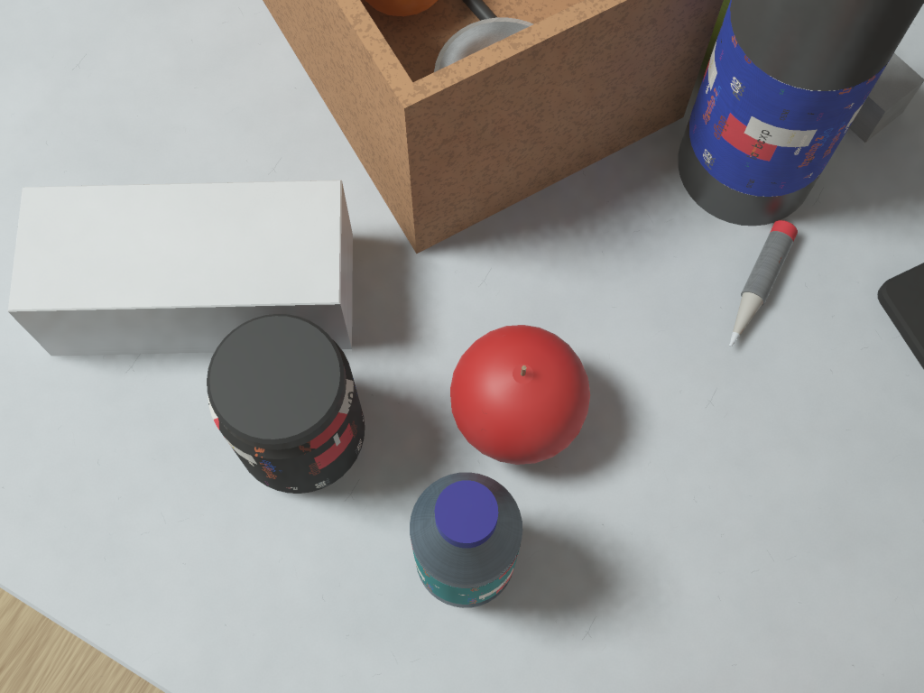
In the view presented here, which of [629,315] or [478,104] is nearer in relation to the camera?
[478,104]

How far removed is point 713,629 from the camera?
0.648 metres

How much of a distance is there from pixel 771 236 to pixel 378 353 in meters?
0.253

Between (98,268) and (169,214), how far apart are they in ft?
0.161

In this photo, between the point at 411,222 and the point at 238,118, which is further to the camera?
the point at 238,118

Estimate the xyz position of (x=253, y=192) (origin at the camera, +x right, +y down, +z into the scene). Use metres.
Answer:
(-0.119, -0.088, 0.660)

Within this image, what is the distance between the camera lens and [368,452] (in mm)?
683

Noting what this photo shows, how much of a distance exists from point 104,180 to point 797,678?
51.7cm

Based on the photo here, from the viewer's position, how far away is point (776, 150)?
2.120ft

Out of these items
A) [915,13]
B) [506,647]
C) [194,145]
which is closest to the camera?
[915,13]

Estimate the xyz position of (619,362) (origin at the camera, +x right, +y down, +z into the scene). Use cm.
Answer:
(9.5, 1.0, 70.3)

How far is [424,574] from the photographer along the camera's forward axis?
1.975 ft

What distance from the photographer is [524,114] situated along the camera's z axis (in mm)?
640

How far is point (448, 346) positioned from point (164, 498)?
0.190 meters

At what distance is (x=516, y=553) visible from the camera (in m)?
0.576

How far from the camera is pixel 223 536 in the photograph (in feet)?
2.184

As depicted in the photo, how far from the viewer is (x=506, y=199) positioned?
72.8 centimetres
